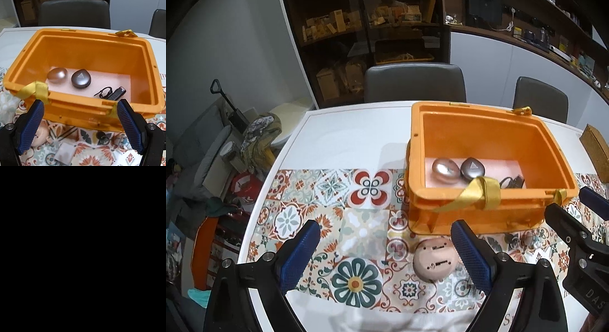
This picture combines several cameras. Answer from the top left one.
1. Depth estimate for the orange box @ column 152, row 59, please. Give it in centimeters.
23.4
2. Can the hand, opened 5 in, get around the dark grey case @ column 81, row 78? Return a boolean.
True
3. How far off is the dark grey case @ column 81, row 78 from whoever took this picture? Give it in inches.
13.4
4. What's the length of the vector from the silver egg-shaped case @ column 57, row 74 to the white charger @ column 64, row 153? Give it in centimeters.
21.1
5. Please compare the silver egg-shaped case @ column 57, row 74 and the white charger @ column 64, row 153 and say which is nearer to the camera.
white charger
